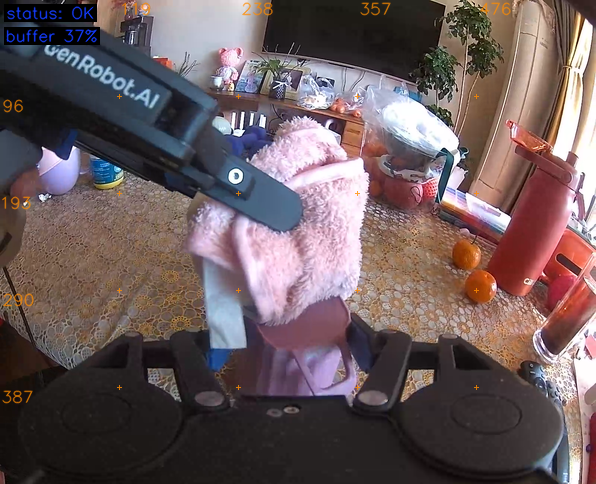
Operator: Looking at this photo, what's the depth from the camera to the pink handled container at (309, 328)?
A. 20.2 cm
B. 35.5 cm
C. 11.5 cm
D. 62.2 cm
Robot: C
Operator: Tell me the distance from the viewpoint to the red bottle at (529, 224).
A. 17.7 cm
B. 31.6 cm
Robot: B
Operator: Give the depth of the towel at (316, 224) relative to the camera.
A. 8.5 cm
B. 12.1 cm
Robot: B
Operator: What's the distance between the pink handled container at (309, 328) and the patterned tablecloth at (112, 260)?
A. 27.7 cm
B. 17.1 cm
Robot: A
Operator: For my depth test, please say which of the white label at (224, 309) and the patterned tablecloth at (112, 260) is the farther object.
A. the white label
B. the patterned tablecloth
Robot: B
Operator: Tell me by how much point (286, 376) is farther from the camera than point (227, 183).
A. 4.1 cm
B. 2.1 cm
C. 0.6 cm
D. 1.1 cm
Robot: B
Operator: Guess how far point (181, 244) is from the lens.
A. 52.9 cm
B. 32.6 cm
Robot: B
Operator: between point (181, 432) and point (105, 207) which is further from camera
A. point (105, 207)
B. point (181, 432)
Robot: A
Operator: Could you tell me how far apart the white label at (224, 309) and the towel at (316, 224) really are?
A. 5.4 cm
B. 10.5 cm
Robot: A
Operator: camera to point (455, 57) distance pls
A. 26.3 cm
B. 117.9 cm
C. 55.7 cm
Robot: B
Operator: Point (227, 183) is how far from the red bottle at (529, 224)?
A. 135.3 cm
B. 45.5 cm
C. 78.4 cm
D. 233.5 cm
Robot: B
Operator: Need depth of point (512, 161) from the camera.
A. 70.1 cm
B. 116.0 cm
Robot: B
